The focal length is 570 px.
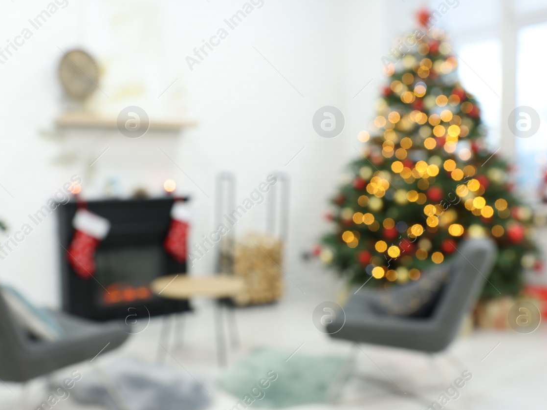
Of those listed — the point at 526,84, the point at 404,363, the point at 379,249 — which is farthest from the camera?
the point at 526,84

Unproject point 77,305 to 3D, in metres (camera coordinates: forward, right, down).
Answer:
(4.19, -1.48, 0.77)

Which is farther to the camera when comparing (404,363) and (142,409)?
(404,363)

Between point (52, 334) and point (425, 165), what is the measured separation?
295 centimetres

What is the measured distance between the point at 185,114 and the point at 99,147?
79 centimetres

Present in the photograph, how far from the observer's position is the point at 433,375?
3.39 m

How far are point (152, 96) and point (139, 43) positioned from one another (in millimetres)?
423

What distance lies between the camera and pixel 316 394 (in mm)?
3000

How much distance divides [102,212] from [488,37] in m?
3.83

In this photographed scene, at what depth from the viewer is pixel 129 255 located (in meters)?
4.54

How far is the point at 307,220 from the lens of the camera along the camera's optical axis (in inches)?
224

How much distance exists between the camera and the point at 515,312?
173 inches

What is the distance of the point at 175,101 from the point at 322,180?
186 centimetres

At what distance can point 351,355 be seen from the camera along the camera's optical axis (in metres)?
3.19

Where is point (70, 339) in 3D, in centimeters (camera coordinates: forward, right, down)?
(247, -91, 60)

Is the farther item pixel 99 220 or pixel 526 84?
pixel 526 84

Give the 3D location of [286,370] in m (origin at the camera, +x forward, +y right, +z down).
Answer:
(3.35, 0.07, 0.98)

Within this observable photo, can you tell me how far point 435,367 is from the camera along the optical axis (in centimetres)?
288

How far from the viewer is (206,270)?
16.6 feet

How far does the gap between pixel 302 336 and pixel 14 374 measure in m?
2.22

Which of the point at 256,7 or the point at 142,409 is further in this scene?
the point at 256,7

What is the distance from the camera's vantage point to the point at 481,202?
168 inches

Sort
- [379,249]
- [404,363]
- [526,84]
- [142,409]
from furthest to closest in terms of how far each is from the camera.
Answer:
[526,84] → [379,249] → [404,363] → [142,409]
